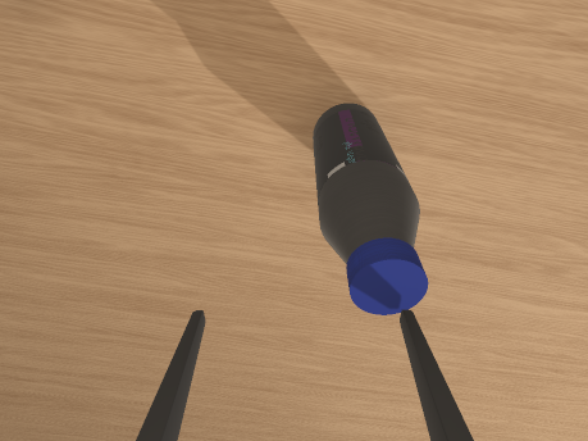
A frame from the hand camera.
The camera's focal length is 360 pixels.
Q: Which is farther away in this picture, pixel 105,283 or the bottle at 368,210?
A: pixel 105,283
Q: So how much further back is pixel 270,416 than pixel 382,99, then? A rough figure will do. Don't use digits.
A: twenty-four centimetres
Q: So how far away from us is pixel 496,30 in this picture? A rough figure will do. Don't use digits.
A: twenty-three centimetres
Q: Need the closer of pixel 364,227 and pixel 446,58 to the camera.
A: pixel 364,227
Q: Pixel 228,60: less than 60 centimetres from camera?
A: yes
Q: If you stretched a string from pixel 364,227 straight to pixel 496,30, how long would it be? A rough figure will do. Don't use digits.
A: eighteen centimetres
